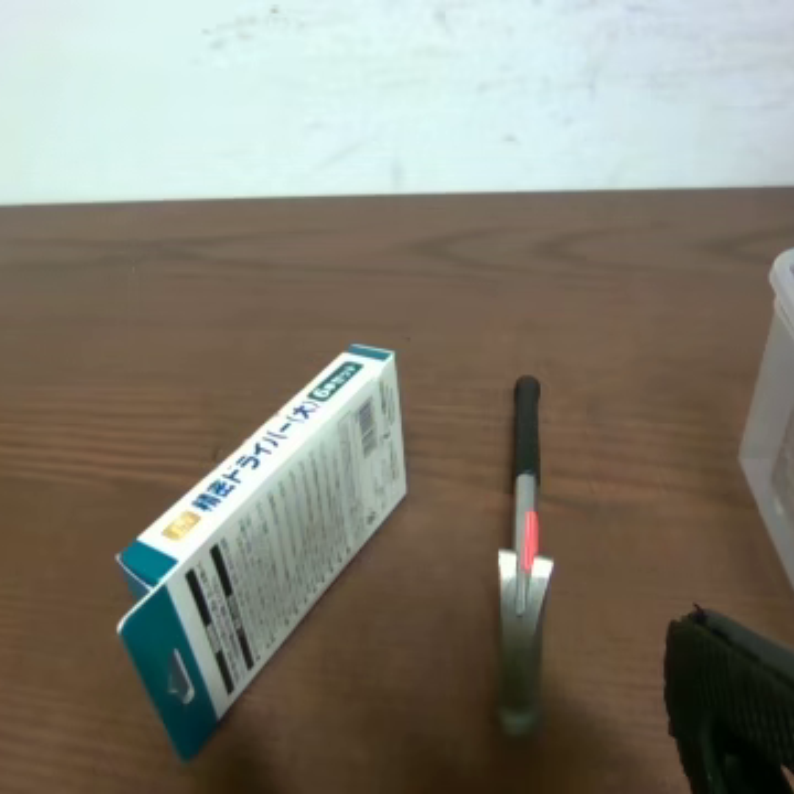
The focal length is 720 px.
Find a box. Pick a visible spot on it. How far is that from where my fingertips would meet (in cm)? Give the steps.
Where the fingertips would meet: at (302, 651), depth ≈ 9.5 cm
Box: at (232, 563), depth ≈ 23.0 cm
Ahead = object depth - fingertip depth = 23.0 - 9.5 = 13.5 cm
Right of the fingertips ≈ -2.4 cm
Down from the fingertips ≈ 1.9 cm
Total distance = √(ahead² + right² + down²) = √(13.5² + (-2.4)² + 1.9²) = 13.8 cm
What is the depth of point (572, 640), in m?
0.265
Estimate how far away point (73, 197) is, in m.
0.656
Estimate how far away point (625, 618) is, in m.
0.270
